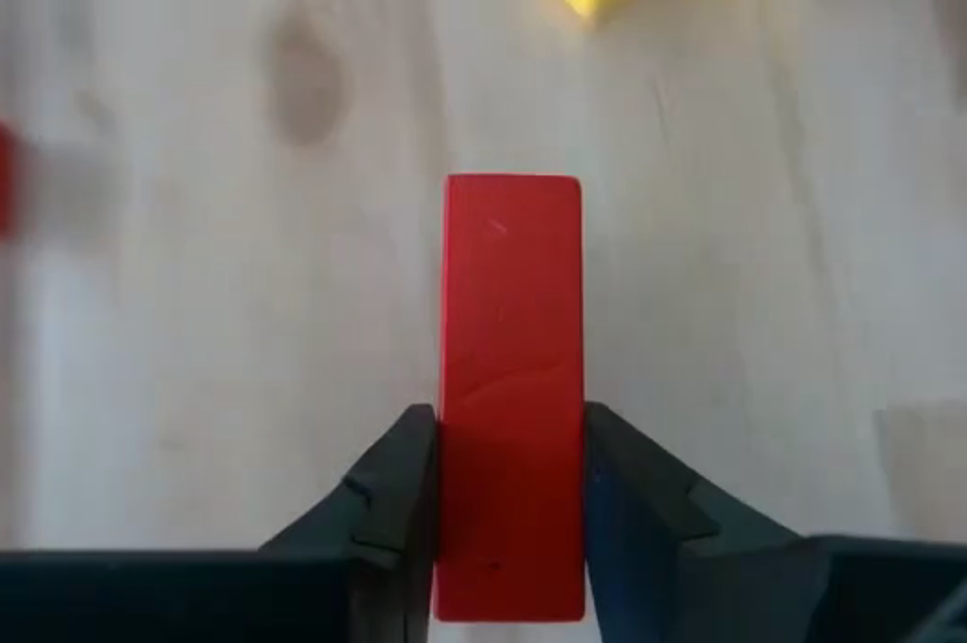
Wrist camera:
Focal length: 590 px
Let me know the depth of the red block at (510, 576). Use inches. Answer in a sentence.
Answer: The red block at (510, 576) appears at a camera distance of 3.4in.
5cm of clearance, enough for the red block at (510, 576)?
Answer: yes
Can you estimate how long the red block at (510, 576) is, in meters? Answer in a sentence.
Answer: The object referred to as the red block at (510, 576) is roughly 0.069m long.
